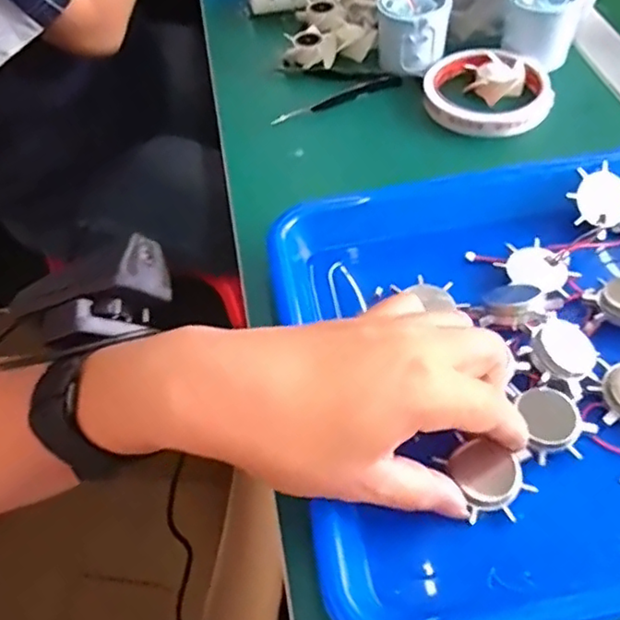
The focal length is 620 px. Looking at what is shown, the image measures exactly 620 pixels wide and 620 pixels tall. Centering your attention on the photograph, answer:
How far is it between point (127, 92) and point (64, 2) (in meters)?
0.16

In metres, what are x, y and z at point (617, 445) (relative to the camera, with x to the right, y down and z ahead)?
(0.147, 0.064, 0.296)

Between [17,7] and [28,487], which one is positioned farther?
[17,7]

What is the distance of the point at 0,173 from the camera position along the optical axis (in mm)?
682

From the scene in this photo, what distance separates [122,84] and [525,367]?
55.5cm

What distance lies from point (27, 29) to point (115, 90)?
0.435 ft

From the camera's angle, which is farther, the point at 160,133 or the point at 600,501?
the point at 160,133

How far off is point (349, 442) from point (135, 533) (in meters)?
0.88

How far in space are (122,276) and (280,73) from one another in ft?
1.05

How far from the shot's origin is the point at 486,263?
36.7cm

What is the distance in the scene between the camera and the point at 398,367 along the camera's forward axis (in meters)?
0.23

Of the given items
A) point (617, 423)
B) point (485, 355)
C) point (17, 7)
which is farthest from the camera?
point (17, 7)

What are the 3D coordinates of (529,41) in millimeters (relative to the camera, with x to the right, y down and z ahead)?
(168, -206, 475)

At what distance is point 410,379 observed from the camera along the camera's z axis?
0.747 feet

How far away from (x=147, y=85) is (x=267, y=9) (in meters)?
0.21

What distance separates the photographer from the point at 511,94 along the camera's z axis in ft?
1.54

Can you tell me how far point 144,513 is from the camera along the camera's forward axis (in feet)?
3.30

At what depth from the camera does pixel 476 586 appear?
261mm

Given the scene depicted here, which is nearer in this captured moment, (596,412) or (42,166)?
(596,412)

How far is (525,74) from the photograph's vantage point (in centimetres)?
46.9

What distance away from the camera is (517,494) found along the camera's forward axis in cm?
28.1

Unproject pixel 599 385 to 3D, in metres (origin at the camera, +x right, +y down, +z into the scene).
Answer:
(0.143, 0.037, 0.308)

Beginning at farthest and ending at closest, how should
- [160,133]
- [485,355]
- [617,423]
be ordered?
1. [160,133]
2. [617,423]
3. [485,355]
